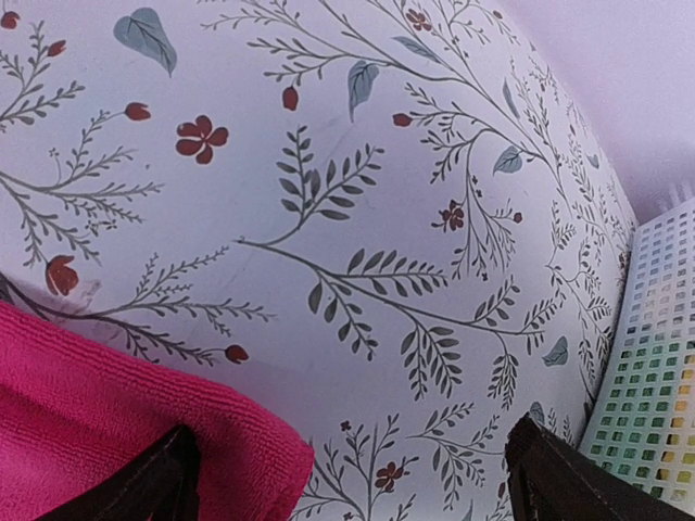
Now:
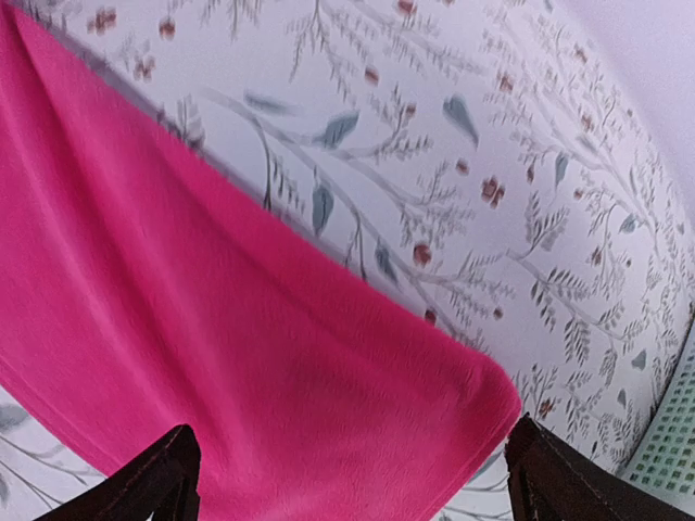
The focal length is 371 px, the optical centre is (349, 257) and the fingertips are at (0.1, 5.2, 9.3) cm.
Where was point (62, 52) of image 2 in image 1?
out of view
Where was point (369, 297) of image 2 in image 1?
out of view
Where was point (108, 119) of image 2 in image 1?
out of view
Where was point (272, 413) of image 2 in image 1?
out of view
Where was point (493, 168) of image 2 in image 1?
[206, 100]
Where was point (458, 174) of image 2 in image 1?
[128, 124]
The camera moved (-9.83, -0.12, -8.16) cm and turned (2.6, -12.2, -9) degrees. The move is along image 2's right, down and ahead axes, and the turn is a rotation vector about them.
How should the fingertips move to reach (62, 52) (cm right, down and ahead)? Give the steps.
Match in image 1: out of view, so can't triangulate
Depth ≈ 12.1 cm
Right of the camera ≈ -13.8 cm
Down from the camera ≈ -9.9 cm
From the fingertips = (right, down, depth) − fingertips = (-13.8, -9.9, 12.1) − (0.1, 5.2, 9.3) = (-13.9, -15.1, 2.8) cm
Would closing now pinch that exact spot? no
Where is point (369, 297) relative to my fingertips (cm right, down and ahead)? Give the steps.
Match in image 1: out of view, so can't triangulate
Depth ≈ 16.0 cm
Right of the camera = (x − centre x) × depth ÷ focal length = (369 − 349) × 16.0 ÷ 371 = 0.9 cm
Down from the camera = (y − centre y) × depth ÷ focal length = (297 − 257) × 16.0 ÷ 371 = 1.7 cm
From the fingertips = (right, down, depth) − fingertips = (0.9, 1.7, 16.0) − (0.1, 5.2, 9.3) = (0.8, -3.5, 6.7) cm
Would closing now pinch that exact spot? no
